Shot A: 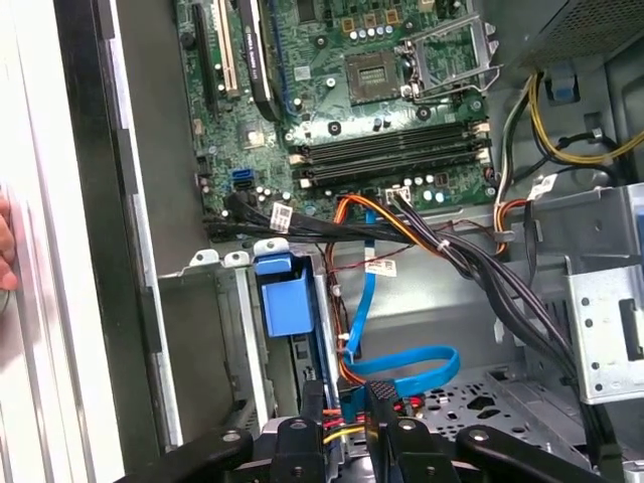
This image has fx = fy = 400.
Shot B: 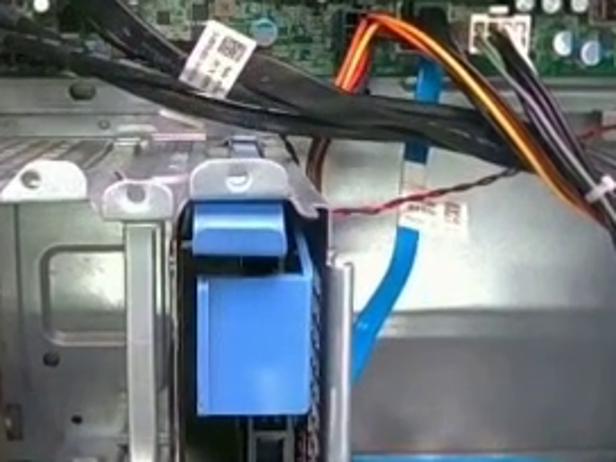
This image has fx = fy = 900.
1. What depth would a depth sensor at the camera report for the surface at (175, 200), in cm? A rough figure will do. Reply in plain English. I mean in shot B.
In camera coordinates, the surface at (175, 200) has a depth of 16 centimeters.
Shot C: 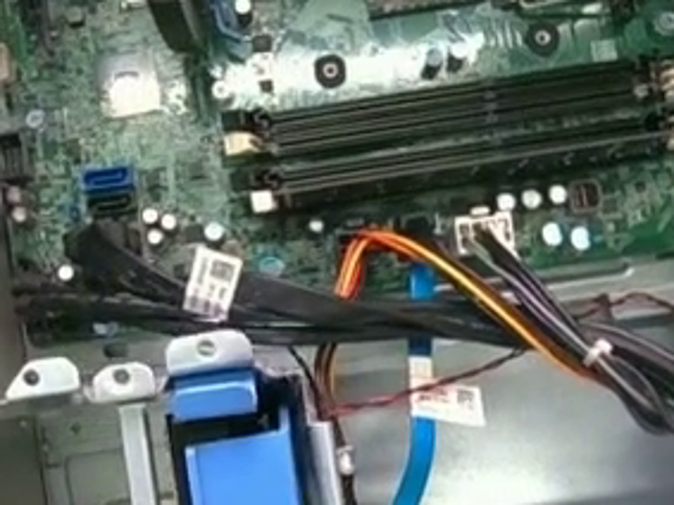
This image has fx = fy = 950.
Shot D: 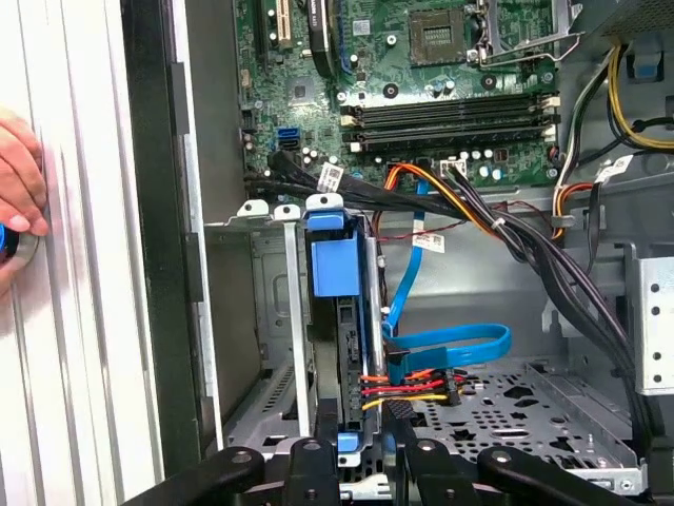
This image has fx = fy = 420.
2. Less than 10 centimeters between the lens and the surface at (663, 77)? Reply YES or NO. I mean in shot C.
NO
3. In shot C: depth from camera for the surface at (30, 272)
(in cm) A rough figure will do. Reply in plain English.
The camera depth at the surface at (30, 272) is 32 centimeters.
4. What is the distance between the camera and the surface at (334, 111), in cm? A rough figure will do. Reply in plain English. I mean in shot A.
The surface at (334, 111) is at a depth of 34 centimeters.
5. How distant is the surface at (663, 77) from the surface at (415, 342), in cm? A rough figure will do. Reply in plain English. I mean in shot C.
The Euclidean distance from the surface at (415, 342) to the surface at (663, 77) measures 13 centimeters.
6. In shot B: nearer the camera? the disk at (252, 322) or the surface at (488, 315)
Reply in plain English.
Depth-wise, of the disk at (252, 322) and the surface at (488, 315), the nearer is the disk at (252, 322).
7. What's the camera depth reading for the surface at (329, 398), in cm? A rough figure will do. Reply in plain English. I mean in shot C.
Along the camera's viewing axis, the surface at (329, 398) is 27 centimeters out.
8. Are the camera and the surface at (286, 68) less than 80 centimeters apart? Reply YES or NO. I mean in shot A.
YES
